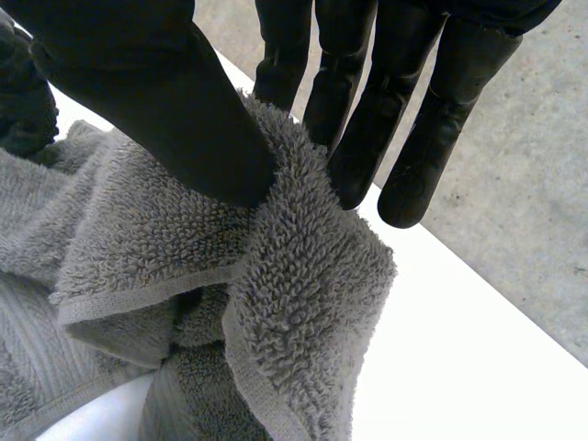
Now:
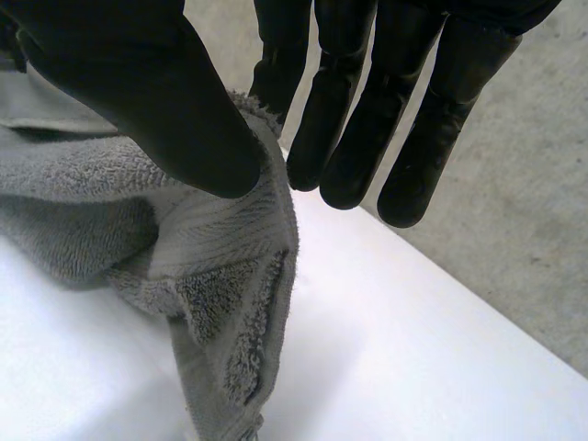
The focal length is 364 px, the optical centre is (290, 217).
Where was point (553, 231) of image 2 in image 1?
out of view
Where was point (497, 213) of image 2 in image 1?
[541, 217]
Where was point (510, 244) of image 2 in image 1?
[552, 251]
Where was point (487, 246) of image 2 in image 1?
[526, 251]
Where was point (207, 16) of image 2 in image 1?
out of view
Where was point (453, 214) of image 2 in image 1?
[491, 214]
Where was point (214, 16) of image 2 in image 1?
out of view
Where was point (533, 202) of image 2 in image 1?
[585, 208]
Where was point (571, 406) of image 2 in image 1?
out of view
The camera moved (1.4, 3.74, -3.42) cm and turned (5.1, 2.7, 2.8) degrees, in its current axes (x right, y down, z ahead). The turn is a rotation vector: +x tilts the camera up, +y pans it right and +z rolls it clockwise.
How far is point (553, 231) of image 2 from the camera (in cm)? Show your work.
Same point in image 1: out of view, so can't triangulate
Depth ≈ 56.3 cm
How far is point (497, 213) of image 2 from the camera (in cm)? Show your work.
Same point in image 1: (541, 217)
Lens distortion: small
Without the rotation = (541, 217) rotated by (-5.1, -2.7, -2.8) degrees = (518, 237)
Shift in y = 237 − 213 = 24 px
Pixels from centre = 237 − 217 = 20 px
Depth = (focal length × move down − pixels from centre × move ahead) / shift = (364 × 3.74 − 20 × (-3.42)) / 24 = (1361.36 − (-68.4)) / 24 = 1429.76 / 24 = 59.6 cm
